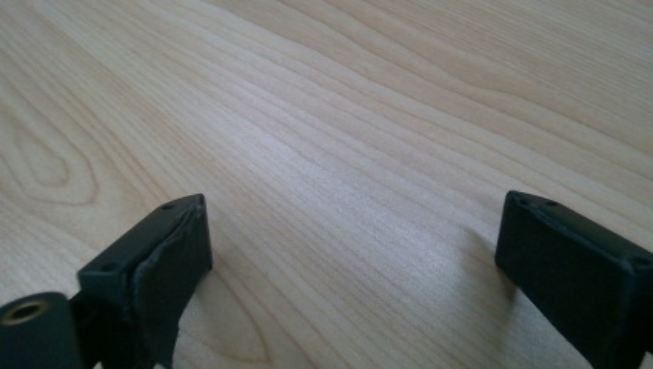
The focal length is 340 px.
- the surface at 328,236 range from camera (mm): 104
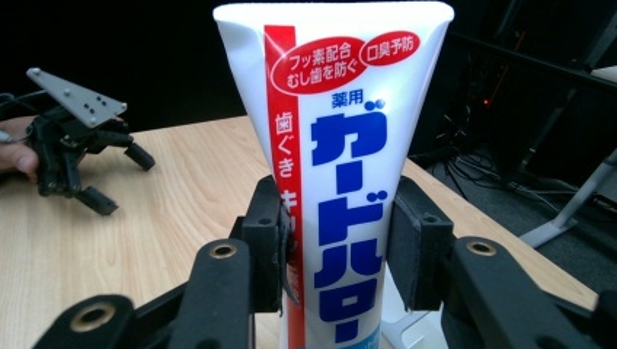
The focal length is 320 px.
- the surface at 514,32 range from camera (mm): 1739
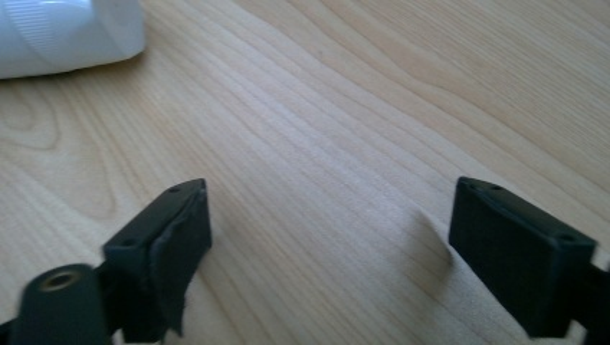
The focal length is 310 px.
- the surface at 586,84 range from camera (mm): 137
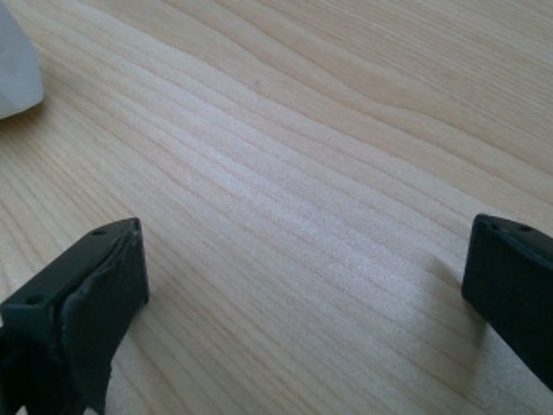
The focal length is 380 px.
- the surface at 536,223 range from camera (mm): 112
